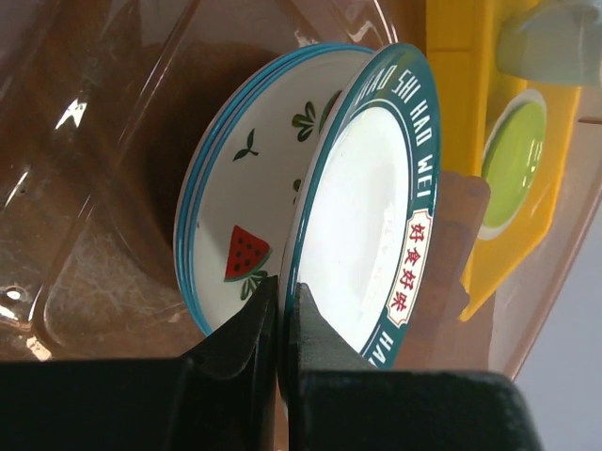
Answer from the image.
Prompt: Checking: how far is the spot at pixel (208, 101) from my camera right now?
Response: The distance between the lens and the spot at pixel (208, 101) is 0.213 m.

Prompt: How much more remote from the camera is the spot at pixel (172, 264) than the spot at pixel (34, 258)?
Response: Subtracting the depth of the spot at pixel (34, 258) from that of the spot at pixel (172, 264) gives 0.052 m.

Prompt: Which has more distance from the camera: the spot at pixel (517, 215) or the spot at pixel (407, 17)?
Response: Measured from the camera, the farther of the spot at pixel (407, 17) and the spot at pixel (517, 215) is the spot at pixel (517, 215).

